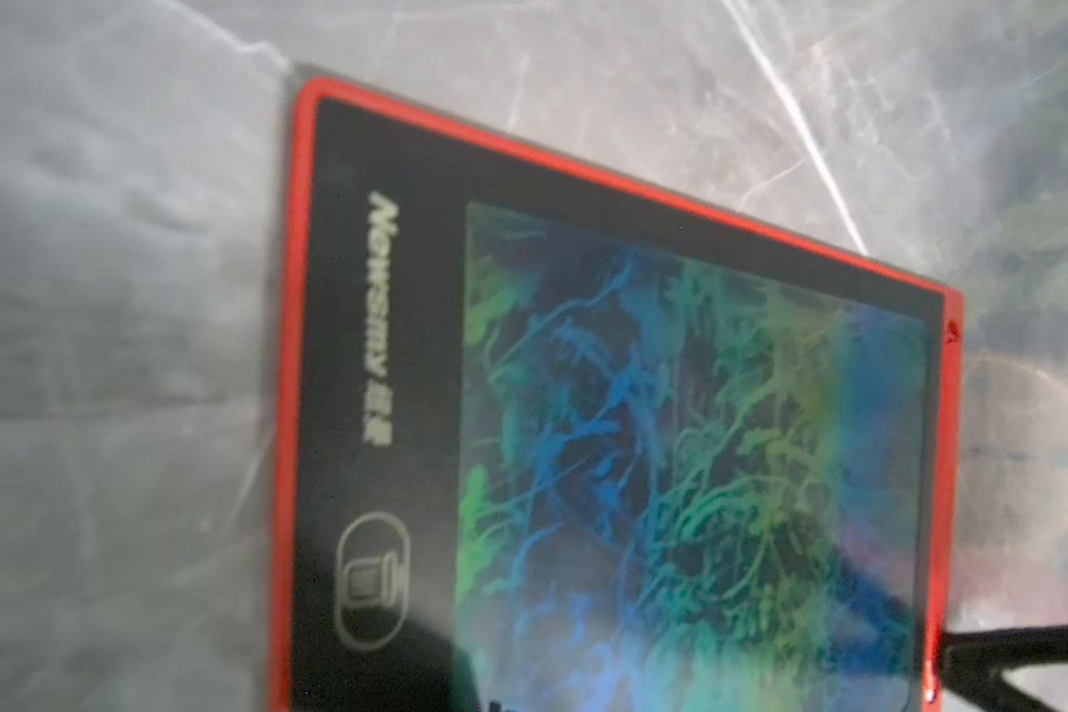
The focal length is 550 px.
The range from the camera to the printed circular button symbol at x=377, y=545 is 9 centimeters.
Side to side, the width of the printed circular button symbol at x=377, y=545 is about 1 centimeter.
